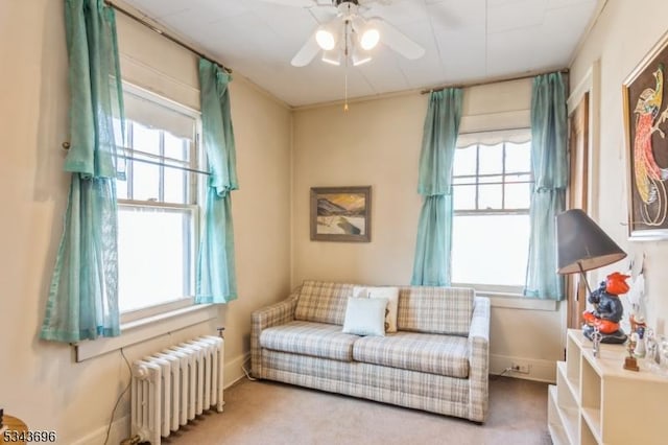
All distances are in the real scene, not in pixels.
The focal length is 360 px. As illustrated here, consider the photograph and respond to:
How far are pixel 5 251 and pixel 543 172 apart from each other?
3705 mm

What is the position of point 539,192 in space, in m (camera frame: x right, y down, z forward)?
(1.82, -0.26, 3.15)

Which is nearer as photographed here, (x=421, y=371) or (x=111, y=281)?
(x=111, y=281)

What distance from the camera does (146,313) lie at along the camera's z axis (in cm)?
243

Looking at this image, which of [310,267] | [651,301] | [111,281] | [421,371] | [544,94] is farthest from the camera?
[310,267]

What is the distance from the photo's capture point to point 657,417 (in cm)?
132

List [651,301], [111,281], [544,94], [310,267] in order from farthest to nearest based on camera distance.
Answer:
[310,267] > [544,94] > [111,281] > [651,301]

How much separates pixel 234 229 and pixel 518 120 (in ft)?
9.21

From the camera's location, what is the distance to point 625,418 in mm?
1352

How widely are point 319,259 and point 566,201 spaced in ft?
8.10

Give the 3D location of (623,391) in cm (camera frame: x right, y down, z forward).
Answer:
(110, 64, 135)

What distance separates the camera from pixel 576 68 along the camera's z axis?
2.86m

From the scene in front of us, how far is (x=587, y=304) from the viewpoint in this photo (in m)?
2.53

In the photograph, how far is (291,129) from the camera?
13.8 ft

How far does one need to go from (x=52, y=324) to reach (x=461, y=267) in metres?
3.22

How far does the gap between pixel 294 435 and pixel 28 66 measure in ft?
8.59

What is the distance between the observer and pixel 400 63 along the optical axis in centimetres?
302

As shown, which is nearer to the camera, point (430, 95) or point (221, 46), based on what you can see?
point (221, 46)

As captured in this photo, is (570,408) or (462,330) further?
(462,330)

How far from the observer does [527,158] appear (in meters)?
3.32

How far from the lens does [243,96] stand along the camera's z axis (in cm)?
337

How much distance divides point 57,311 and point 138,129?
124 centimetres

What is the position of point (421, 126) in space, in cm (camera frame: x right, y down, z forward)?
(89, -98, 363)
